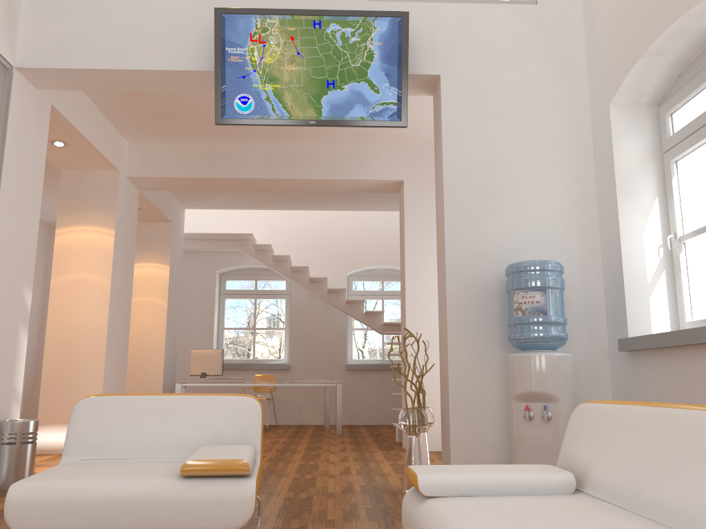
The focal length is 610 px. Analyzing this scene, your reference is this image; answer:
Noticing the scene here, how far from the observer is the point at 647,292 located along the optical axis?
4.01 metres

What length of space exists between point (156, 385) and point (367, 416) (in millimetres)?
3622

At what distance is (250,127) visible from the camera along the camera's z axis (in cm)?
653

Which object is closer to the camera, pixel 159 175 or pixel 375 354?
pixel 159 175

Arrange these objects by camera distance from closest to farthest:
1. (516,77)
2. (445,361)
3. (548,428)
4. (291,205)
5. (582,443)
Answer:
1. (582,443)
2. (548,428)
3. (445,361)
4. (516,77)
5. (291,205)

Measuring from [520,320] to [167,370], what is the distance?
6.16 meters

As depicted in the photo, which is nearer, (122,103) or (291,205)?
(122,103)

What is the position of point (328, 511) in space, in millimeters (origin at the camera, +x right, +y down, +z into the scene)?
(-139, 1399, 3461)

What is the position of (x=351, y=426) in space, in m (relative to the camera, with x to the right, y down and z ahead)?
(-0.02, 2.63, 9.89)

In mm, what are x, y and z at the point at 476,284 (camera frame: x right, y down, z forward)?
(866, 138, 4303)

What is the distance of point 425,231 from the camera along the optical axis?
689 centimetres

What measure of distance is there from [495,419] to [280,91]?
2.74 m

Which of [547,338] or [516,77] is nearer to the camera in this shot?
[547,338]

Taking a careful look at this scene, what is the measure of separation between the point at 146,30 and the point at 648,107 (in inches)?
145

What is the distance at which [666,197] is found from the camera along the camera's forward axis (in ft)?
13.6

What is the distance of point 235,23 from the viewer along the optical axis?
436 centimetres

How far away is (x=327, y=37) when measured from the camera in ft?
14.4

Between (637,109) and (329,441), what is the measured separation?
16.6 feet

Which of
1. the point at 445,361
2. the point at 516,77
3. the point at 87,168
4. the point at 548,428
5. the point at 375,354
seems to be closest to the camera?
the point at 548,428

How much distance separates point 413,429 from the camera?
161 inches

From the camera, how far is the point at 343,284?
1074cm

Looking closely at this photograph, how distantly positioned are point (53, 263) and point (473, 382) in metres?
4.70

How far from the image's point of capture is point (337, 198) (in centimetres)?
909
